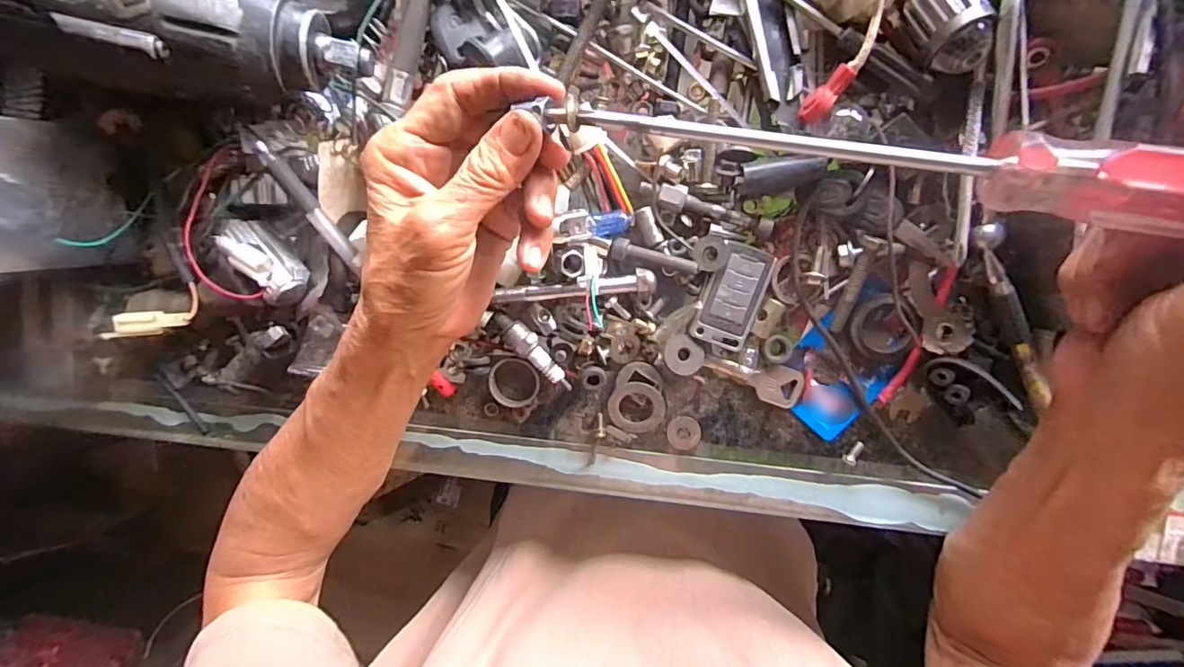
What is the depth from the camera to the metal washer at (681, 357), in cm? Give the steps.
Edge pixels: (661, 355), (705, 354)
Actual size parallel to the image plane ≈ 2.5 cm
Size in the image = √((705 - 661)² + (355 - 354)²) = 44 px
Focal length ≈ 520 px
Depth = focal length · actual size / size in the image = 520 · 2.5 / 44 = 29.5 cm
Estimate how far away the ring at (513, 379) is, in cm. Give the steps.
Edge pixels: (487, 382), (540, 382)
Actual size parallel to the image plane ≈ 3.2 cm
Size in the image = 540 - 487 = 53 px
Depth = focal length · actual size / size in the image = 520 · 3.2 / 53 = 31.4 cm
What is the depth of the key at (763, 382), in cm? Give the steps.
Edge pixels: (705, 359), (802, 394)
Actual size parallel to the image plane ≈ 6.0 cm
Size in the image = √((802 - 705)² + (394 - 359)²) = 103 px
Depth = focal length · actual size / size in the image = 520 · 6.0 / 103 = 30.3 cm
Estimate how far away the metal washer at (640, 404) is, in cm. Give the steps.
Edge pixels: (607, 407), (666, 407)
Actual size parallel to the image plane ≈ 3.6 cm
Size in the image = 666 - 607 = 59 px
Depth = focal length · actual size / size in the image = 520 · 3.6 / 59 = 31.7 cm
